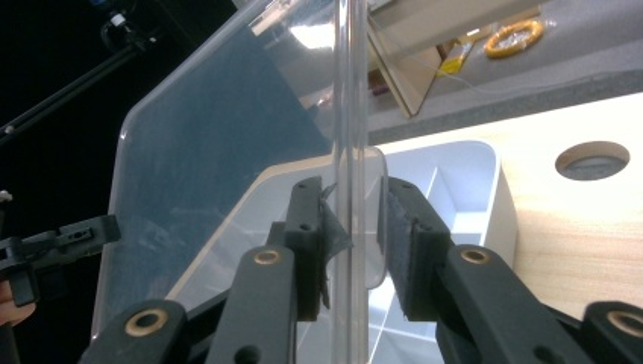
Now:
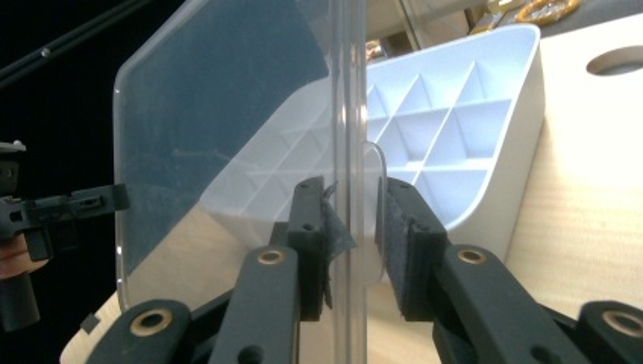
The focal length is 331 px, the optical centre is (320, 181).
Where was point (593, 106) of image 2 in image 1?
[568, 220]
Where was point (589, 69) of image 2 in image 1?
[558, 164]
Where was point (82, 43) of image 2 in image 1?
[52, 114]
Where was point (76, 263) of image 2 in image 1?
[51, 349]
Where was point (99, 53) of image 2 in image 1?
[70, 122]
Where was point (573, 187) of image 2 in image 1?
hidden
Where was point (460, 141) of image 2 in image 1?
hidden
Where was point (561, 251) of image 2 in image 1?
out of view
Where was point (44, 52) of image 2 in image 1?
[10, 130]
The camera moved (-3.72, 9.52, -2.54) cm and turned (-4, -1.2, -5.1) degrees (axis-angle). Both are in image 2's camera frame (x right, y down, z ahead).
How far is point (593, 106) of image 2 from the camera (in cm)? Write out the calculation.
In image 1: (568, 220)
Lens distortion: small
Without the rotation = (568, 220) rotated by (4, 1.2, 5.1) degrees = (573, 220)
Disparity in y = 220 - 106 = 114 px
Pixels from centre = 220 - 181 = 39 px
Depth = (focal length * move down - pixels from centre * move ahead) / disparity = (331 * 9.52 - 39 * (-2.54)) / 114 = (3151.12 - (-99.06)) / 114 = 3250.18 / 114 = 28.5 cm
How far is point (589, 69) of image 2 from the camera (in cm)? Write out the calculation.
In image 1: (558, 164)
Lens distortion: small
Without the rotation = (558, 164) rotated by (4, 1.2, 5.1) degrees = (571, 162)
Disparity in y = 162 - 69 = 93 px
Pixels from centre = 162 - 181 = -19 px
Depth = (focal length * move down - pixels from centre * move ahead) / disparity = (331 * 9.52 - (-19) * (-2.54)) / 93 = (3151.12 - 48.26) / 93 = 3102.86 / 93 = 33.4 cm
